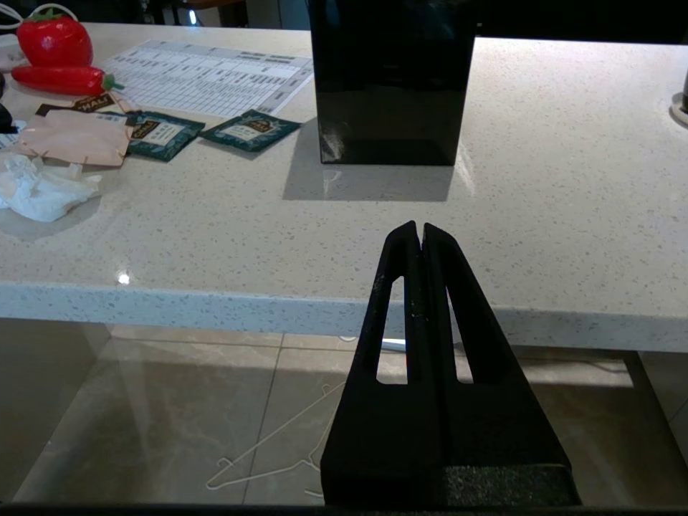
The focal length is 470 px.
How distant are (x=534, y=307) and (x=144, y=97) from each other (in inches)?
20.70

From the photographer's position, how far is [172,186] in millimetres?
447

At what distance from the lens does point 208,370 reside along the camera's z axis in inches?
51.64

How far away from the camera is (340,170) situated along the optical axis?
1.519 feet

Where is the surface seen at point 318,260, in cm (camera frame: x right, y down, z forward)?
(-1.8, 0.2, 36.5)

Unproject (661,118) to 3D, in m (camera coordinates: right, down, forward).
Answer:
(0.384, -0.169, 0.538)

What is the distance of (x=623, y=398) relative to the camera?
3.827 feet

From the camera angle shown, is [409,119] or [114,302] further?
[409,119]

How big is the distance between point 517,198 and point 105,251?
0.35m

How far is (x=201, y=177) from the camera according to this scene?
459mm

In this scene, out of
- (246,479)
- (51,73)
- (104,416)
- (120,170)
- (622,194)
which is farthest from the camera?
(104,416)

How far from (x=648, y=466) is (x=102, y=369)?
4.633 ft

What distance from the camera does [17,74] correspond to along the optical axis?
0.62m

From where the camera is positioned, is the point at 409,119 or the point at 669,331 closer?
the point at 669,331

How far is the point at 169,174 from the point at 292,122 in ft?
0.49

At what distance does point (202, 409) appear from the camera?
1.22 metres

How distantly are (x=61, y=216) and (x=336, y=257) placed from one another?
241mm

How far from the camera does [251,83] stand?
0.63m

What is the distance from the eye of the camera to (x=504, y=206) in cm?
41.3

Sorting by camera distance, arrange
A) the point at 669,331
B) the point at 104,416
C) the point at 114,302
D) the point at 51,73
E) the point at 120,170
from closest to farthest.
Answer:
the point at 669,331
the point at 114,302
the point at 120,170
the point at 51,73
the point at 104,416

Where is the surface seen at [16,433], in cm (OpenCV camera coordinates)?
(-73.0, 39.4, 110.3)

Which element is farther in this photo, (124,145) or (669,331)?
(124,145)

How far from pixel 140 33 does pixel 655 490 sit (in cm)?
137.8
